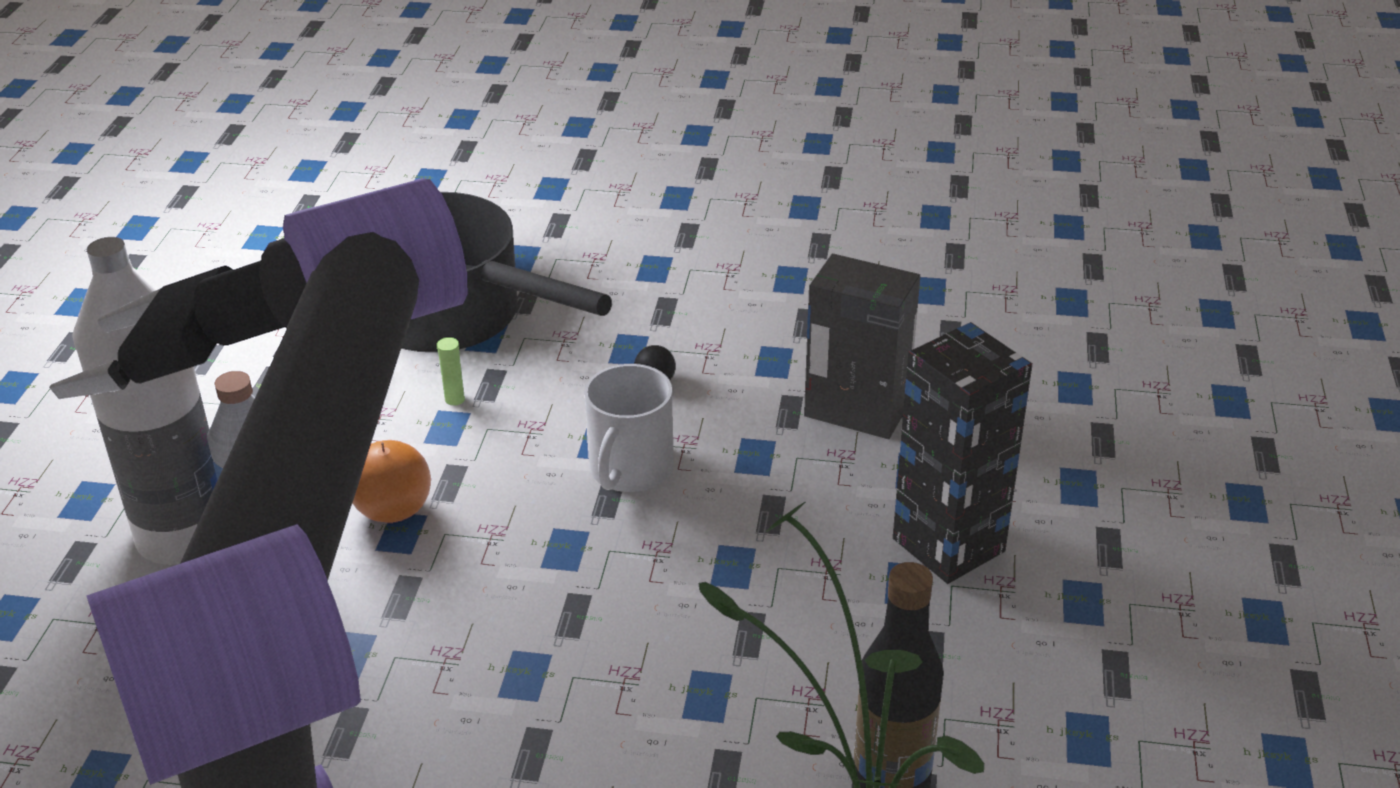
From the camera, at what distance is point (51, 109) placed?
7.082 ft

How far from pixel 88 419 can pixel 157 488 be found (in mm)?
269

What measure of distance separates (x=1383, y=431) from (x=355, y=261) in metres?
1.065

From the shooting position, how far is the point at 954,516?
140.3cm

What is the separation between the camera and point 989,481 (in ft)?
4.614

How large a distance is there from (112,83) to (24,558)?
3.073 feet

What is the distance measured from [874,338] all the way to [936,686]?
453mm

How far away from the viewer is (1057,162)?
2028mm

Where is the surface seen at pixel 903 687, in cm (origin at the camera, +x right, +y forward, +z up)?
(14.4, 116.4, -20.7)

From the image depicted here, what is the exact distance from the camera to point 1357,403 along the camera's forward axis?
1649 millimetres

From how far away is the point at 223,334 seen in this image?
3.759ft

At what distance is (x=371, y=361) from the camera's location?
0.956 meters

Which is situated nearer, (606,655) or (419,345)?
(606,655)

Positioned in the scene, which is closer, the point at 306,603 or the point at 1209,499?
the point at 306,603

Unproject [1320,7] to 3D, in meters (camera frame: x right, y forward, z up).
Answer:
(0.890, 2.365, 0.555)

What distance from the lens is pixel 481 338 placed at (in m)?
1.740

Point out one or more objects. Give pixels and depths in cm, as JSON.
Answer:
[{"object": "mug", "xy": [633, 438], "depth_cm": 151.4}, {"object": "box", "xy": [959, 450], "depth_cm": 136.1}]
